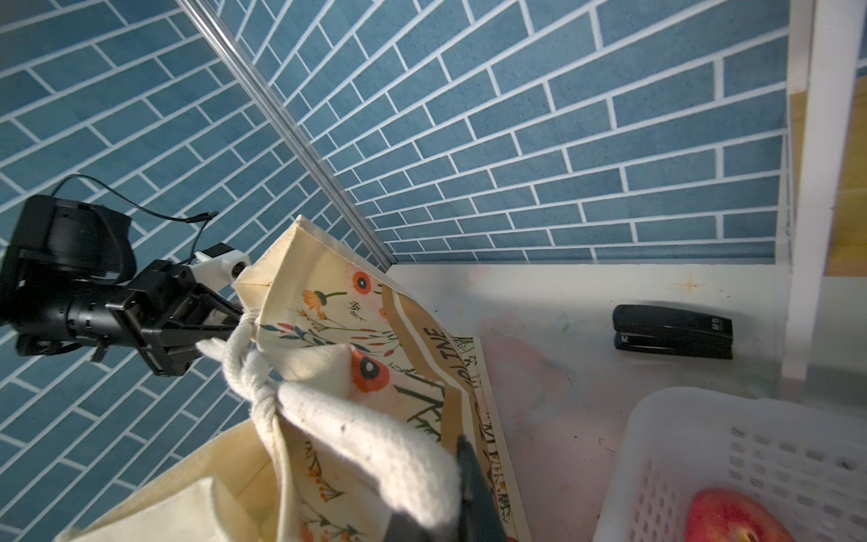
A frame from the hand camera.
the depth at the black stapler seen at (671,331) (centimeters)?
31.5 centimeters.
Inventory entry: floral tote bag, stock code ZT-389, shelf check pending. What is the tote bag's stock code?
The tote bag's stock code is ZT-389.
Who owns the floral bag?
Can't tell from the photo.
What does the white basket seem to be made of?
Plastic.
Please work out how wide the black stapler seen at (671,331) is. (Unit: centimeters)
4.9 centimeters.
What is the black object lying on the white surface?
A stapler.
